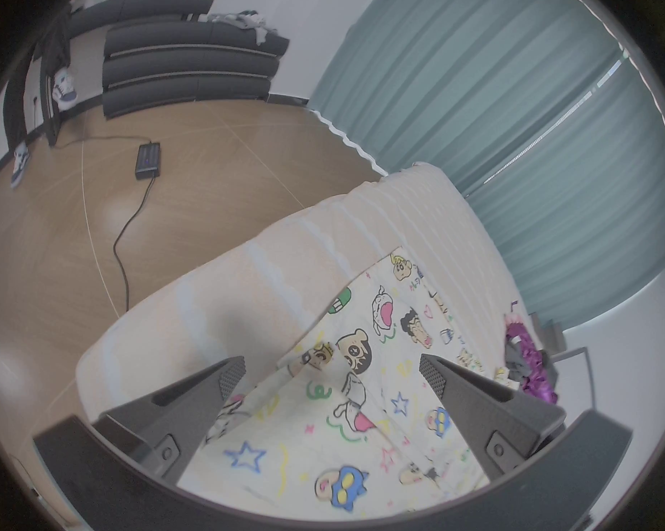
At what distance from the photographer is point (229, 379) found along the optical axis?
7.5 cm

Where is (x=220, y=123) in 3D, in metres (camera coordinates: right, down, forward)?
(-0.656, -0.840, 0.828)

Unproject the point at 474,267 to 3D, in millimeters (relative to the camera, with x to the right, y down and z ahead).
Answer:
(427, 4, 481)

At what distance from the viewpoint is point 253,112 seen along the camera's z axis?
3.420ft

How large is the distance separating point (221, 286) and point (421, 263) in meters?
0.300

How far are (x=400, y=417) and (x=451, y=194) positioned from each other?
3.160ft

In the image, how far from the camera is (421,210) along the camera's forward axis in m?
0.431

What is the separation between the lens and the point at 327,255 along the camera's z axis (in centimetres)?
20.7

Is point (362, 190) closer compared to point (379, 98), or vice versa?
point (362, 190)

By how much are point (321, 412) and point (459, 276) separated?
413mm

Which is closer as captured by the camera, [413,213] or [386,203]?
[386,203]

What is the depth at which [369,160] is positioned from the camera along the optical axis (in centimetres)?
152.7

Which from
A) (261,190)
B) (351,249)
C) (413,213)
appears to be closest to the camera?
(351,249)

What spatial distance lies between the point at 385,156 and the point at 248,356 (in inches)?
68.02

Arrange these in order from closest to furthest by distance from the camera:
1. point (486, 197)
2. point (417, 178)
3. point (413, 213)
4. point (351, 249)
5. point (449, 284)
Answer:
point (351, 249) → point (449, 284) → point (413, 213) → point (417, 178) → point (486, 197)

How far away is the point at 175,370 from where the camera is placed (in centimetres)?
9.1

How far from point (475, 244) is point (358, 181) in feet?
2.900

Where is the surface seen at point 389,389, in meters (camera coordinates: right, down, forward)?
(0.058, 0.127, 0.165)

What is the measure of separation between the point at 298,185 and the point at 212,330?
89.5 centimetres

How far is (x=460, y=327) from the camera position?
0.291 meters

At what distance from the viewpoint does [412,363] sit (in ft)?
0.646

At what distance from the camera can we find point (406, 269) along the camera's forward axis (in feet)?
0.896
